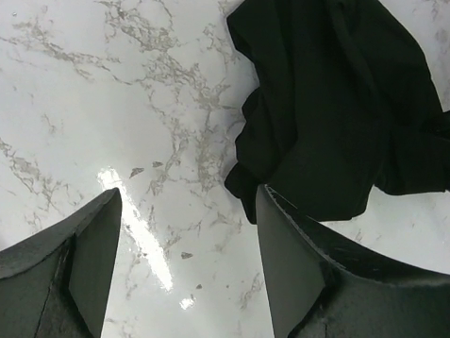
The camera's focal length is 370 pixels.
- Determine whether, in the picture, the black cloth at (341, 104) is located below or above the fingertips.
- In the picture, the black cloth at (341, 104) is above the fingertips.
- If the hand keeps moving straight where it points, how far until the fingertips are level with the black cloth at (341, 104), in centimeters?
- The approach-axis offset between the TCP and the black cloth at (341, 104) is 13.8cm.
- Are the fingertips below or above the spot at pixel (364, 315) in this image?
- The fingertips appear above the spot at pixel (364, 315) in the image.
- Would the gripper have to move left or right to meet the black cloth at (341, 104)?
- To line up with the black cloth at (341, 104), the gripper must shift right.
